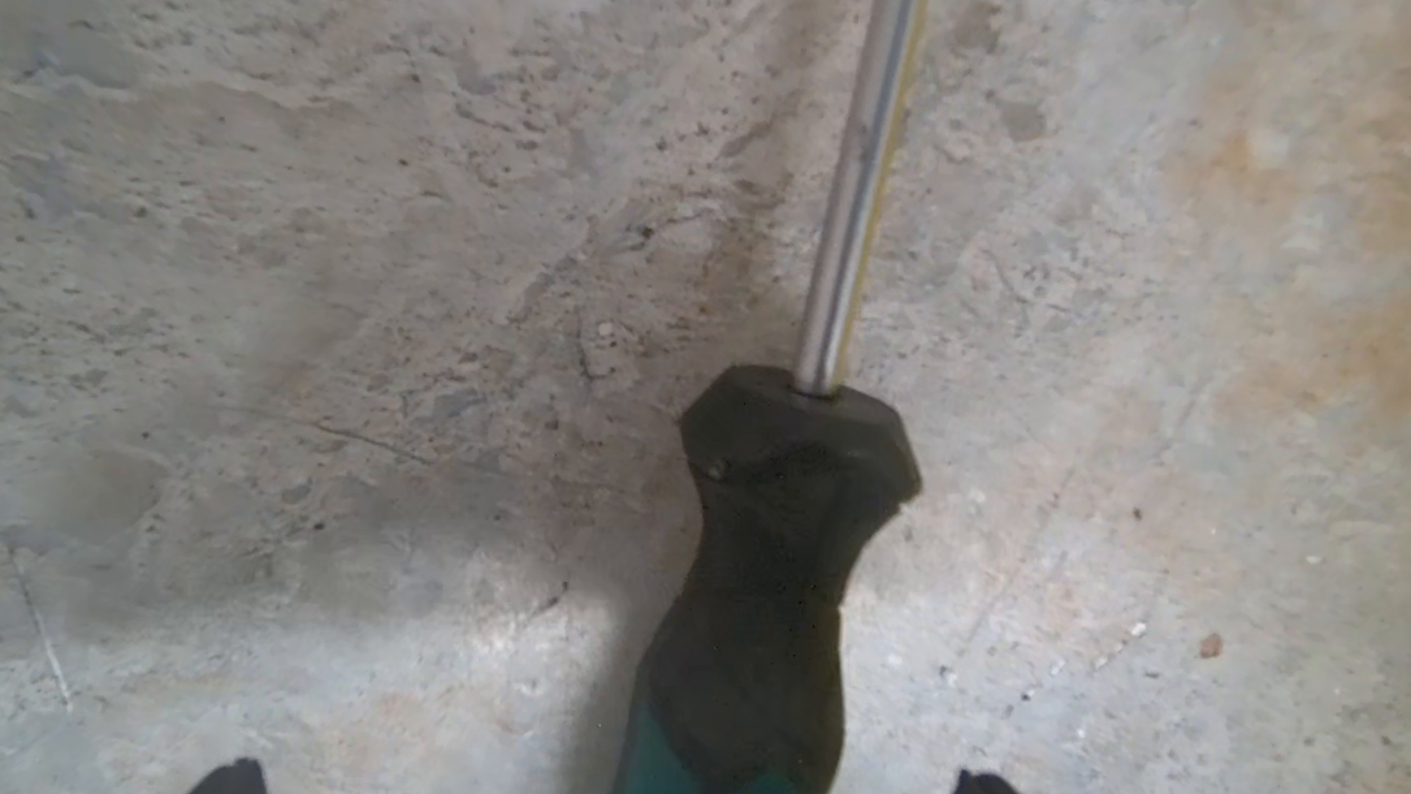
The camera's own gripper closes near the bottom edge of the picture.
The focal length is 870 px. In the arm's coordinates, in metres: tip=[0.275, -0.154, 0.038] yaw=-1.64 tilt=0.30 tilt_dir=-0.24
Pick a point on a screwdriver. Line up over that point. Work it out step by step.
Screwdriver: at (739, 764)
Where the gripper would land: (607, 621)
Offset right in the image ≈ 0.015 m
Offset up in the image ≈ -0.004 m
Image right, in the arm's axes = (cos(yaw), sin(yaw)) = (cos(-1.64), sin(-1.64)) = (-0.069, -0.998)
Image up, in the arm's axes = (-sin(yaw), cos(yaw)) = (0.998, -0.069)
Move = offset right * image right + offset up * image up = 0.015 * (-0.069, -0.998) + (-0.004) * (0.998, -0.069) = (-0.005, -0.015) m
Target = tip + move = (0.275, -0.154) + (-0.005, -0.015) = (0.270, -0.169) m
Length of the move = sqrt((-0.005)^2 + (-0.015)^2) = 0.016 m
Already lined up (within 0.02 m)? 0.016 < 0.02, so yes
